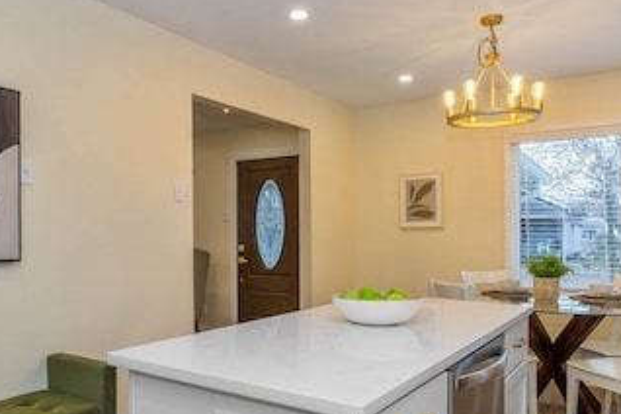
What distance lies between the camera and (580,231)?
4731 millimetres

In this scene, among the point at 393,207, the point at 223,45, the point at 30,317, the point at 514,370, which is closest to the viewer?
the point at 514,370

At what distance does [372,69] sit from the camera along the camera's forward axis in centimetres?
447

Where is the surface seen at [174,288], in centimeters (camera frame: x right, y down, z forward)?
(-89, 53, 357)

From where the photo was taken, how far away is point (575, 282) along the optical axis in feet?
15.6

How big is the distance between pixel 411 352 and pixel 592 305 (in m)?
2.47

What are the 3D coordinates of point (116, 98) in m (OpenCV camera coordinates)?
(-1.13, -0.62, 3.20)

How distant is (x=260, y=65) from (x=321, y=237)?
5.61ft

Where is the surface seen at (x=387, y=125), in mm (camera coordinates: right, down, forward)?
(740, -789, 5649)

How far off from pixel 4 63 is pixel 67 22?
463 millimetres

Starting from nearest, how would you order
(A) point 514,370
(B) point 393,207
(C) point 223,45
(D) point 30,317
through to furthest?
(A) point 514,370, (D) point 30,317, (C) point 223,45, (B) point 393,207

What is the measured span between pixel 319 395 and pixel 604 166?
14.2ft

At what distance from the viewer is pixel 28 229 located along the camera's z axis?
2.67m

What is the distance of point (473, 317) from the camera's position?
2.12 meters

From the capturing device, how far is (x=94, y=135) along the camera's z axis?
10.0 ft

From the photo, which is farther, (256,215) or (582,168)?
(256,215)

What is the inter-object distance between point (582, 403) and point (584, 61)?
8.02ft

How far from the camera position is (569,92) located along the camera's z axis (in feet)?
15.7

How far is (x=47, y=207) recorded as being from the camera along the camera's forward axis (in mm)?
2777

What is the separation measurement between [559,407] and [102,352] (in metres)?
3.22

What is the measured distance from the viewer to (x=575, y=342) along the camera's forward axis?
12.2 feet

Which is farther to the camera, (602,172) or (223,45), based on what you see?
(602,172)

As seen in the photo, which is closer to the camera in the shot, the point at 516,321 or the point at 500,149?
the point at 516,321
